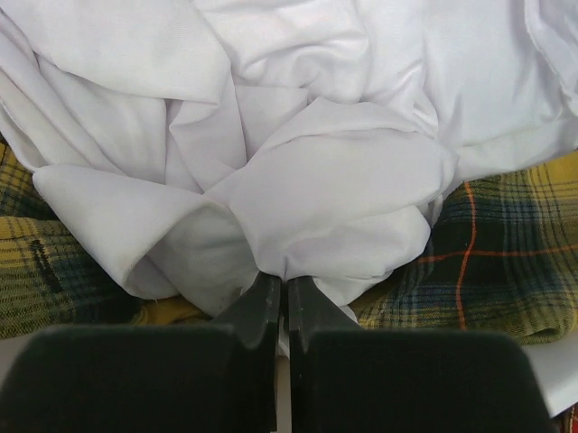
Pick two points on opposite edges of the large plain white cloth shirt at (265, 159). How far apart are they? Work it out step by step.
Actual span ≈ 22.6 cm
Edge pixels: (18, 159), (550, 159)
Apparent span = 550 − 18 = 532 px
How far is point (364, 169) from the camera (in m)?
0.13
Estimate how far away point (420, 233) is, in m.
0.14
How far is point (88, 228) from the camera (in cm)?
11.1
